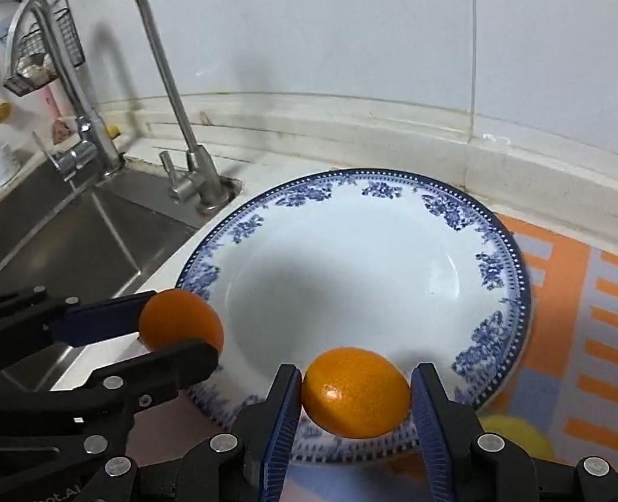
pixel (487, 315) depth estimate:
7 inches
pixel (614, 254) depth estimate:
7 inches
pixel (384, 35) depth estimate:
9 inches
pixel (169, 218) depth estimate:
14 inches
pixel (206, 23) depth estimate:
13 inches
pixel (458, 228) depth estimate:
9 inches
